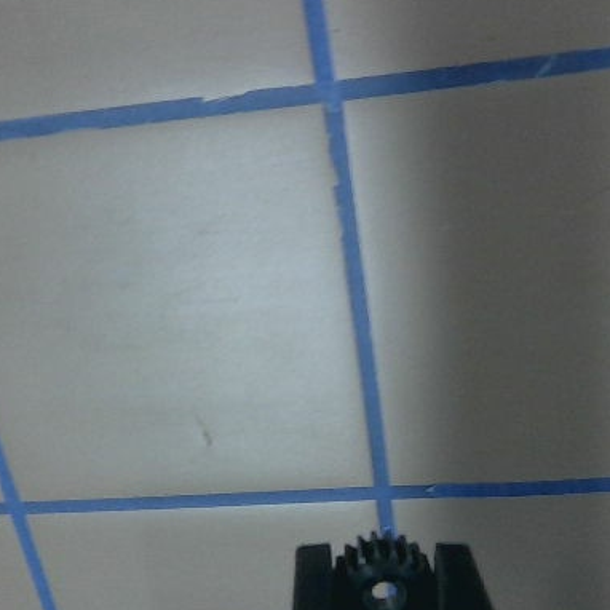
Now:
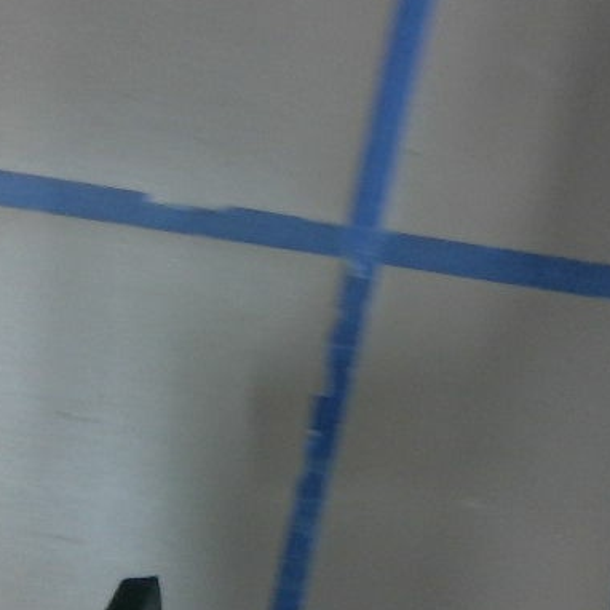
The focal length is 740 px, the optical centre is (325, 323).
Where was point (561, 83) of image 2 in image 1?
out of view
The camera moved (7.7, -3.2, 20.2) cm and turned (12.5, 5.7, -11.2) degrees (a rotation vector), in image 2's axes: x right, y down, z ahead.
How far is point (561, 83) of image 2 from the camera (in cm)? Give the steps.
In image 1: out of view, so can't triangulate
Depth ~ 20.5 cm
